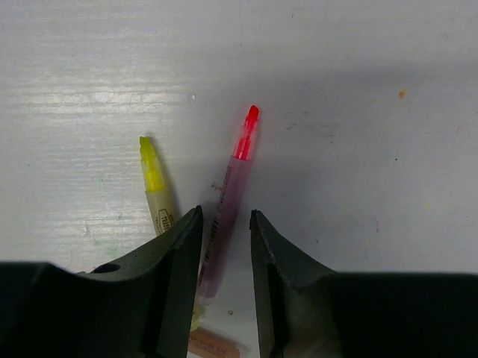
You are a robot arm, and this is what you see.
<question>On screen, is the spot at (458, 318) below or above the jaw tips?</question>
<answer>below</answer>
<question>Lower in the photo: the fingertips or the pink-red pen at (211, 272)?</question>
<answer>the pink-red pen at (211, 272)</answer>
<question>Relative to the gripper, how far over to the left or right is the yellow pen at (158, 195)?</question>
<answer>left 1.3 in</answer>
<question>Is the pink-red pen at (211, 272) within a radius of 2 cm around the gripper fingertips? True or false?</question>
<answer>false</answer>
